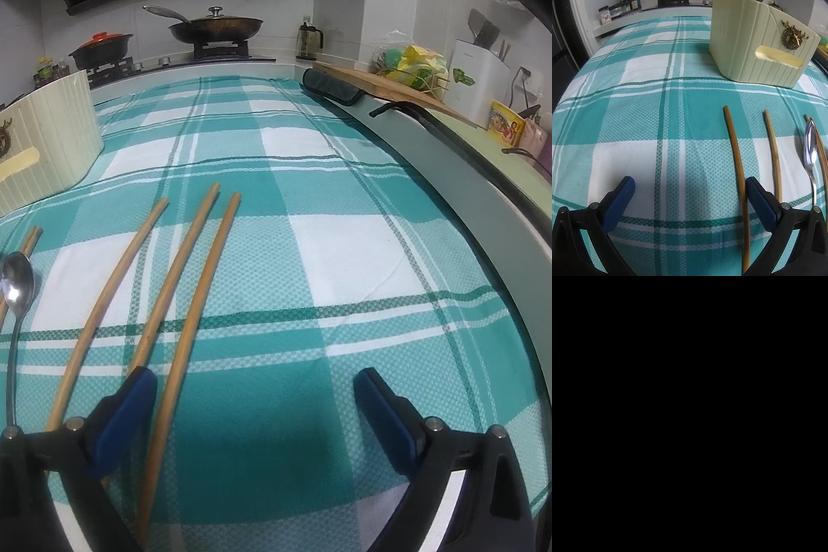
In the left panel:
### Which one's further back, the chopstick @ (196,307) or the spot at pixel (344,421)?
the chopstick @ (196,307)

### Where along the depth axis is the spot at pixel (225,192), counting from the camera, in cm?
around 19.6 centimetres

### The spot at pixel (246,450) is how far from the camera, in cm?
around 8.9 centimetres

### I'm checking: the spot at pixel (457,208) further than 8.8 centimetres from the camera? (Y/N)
Y

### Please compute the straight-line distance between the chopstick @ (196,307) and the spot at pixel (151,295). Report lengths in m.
around 0.029 metres

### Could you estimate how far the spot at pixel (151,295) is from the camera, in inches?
around 5.2 inches

